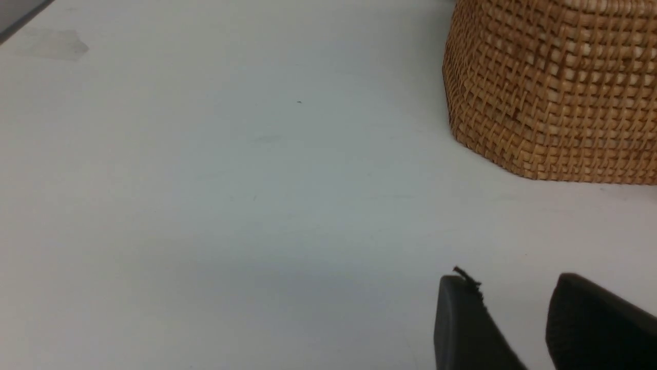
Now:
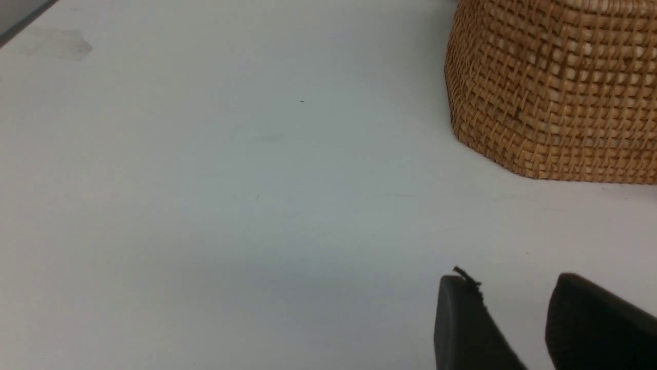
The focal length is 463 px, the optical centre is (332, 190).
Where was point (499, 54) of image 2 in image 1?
[497, 54]
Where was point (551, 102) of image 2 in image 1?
[549, 102]
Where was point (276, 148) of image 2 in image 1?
[274, 149]
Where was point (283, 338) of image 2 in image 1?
[281, 340]
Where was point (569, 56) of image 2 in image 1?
[568, 57]
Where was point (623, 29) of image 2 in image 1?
[622, 29]
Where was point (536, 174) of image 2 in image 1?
[534, 175]
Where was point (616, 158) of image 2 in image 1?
[615, 158]
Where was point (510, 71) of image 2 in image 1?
[508, 71]
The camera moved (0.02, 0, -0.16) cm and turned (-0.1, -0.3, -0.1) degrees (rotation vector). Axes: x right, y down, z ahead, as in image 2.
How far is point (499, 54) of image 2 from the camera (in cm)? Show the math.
Same point in image 1: (497, 54)
Lens distortion: small
Without the rotation = (497, 54) rotated by (0.1, 0.3, 0.1) degrees = (500, 53)
Parallax in x = 500 - 499 = 1 px, too small to triangulate
Depth ≈ 28.2 cm
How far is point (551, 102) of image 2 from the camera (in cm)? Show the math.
Same point in image 1: (549, 102)
Lens distortion: small
Without the rotation = (549, 102) rotated by (0.1, 0.3, 0.1) degrees = (552, 101)
Parallax in x = 552 - 551 = 1 px, too small to triangulate
Depth ≈ 27.0 cm
